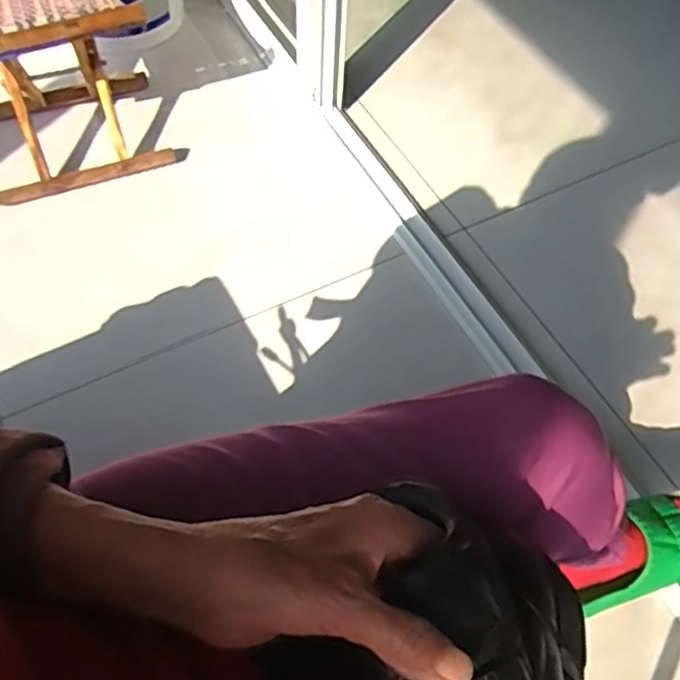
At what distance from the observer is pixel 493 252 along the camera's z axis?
115.0 centimetres

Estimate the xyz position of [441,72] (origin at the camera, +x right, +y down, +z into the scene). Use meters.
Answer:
(0.204, -0.538, 1.355)

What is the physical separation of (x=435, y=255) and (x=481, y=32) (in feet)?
1.980

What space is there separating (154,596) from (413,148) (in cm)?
111.7

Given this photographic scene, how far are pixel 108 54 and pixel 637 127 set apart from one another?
1.075m

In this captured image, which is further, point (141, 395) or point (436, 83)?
point (436, 83)

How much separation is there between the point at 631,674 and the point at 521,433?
600 millimetres

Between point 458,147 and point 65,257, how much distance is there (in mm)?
745

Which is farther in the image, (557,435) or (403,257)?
(403,257)

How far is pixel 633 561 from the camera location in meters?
0.707

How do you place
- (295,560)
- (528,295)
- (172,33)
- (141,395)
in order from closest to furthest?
(295,560)
(141,395)
(528,295)
(172,33)

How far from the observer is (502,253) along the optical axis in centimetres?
114.8

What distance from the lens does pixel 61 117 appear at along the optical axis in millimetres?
1268

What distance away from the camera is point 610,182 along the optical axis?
4.070 ft

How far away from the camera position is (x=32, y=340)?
3.630 feet

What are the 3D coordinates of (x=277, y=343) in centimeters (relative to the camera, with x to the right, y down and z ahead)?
(-9.7, 0.6, 102.6)

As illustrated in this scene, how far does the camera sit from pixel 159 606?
26.5 centimetres

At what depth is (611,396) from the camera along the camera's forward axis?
1007 millimetres

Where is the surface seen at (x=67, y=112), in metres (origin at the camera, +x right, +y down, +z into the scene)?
(-0.526, -0.438, 1.270)

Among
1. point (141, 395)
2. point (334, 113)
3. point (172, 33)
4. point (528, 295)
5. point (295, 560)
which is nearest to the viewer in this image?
point (295, 560)

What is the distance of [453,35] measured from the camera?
56.08 inches

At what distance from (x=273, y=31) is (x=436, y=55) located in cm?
33.7

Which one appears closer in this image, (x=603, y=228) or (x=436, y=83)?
(x=603, y=228)
